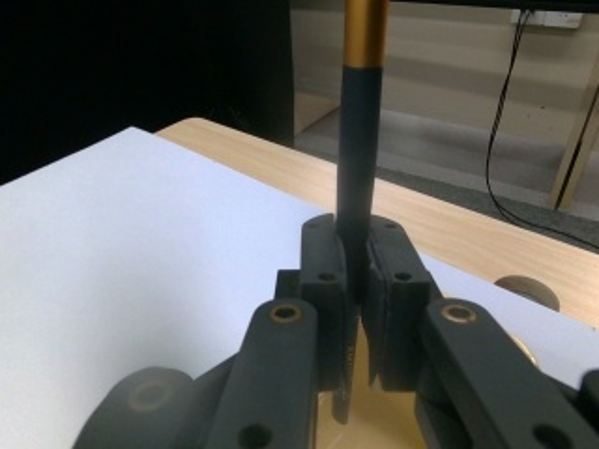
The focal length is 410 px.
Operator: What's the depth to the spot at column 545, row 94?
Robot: 45.8in.
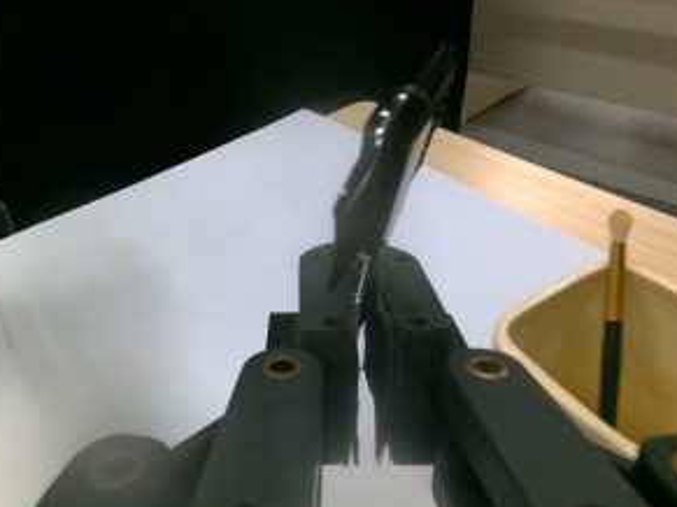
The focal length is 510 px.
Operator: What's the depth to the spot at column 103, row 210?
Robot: 22.0in.
